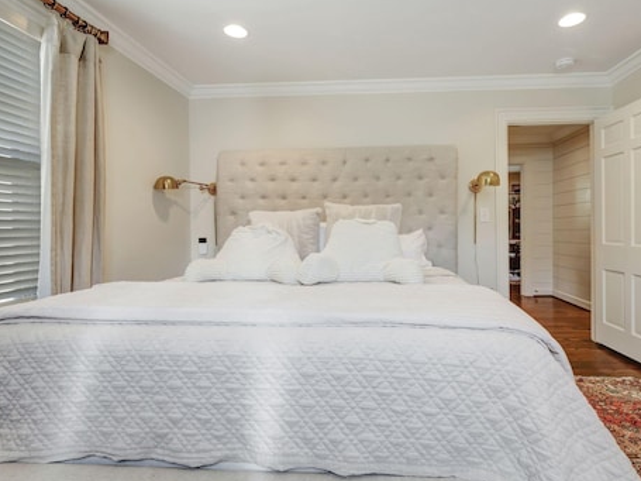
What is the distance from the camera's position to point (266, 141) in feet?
11.1

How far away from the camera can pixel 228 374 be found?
120cm

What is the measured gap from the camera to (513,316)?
1219 millimetres

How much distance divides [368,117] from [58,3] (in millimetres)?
2146

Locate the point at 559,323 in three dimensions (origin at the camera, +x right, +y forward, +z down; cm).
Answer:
(250, 371, 86)

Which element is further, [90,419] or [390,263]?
[390,263]

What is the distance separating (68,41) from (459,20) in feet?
7.29

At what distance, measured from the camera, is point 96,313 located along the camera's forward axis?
136cm

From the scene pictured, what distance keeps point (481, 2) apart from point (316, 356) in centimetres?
210

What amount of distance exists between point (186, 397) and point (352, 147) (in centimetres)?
246

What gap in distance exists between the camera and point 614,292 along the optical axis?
277 centimetres

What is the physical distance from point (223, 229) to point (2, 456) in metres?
2.23

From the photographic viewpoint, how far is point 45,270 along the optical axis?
207 centimetres

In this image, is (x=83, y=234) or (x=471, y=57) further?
(x=471, y=57)

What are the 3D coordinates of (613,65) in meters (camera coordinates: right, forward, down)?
(2.34, 2.70, -1.39)

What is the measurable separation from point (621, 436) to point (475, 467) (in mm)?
1236

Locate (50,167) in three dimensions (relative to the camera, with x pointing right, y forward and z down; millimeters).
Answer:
(-1362, 2048, -380)

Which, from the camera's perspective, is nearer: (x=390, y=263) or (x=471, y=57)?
(x=390, y=263)

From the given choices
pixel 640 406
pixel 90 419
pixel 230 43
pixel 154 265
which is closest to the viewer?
pixel 90 419

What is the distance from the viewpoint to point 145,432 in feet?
4.06

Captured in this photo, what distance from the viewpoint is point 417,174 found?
307 centimetres

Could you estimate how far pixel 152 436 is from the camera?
123 cm

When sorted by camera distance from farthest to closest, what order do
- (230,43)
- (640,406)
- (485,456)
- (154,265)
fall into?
(154,265)
(230,43)
(640,406)
(485,456)
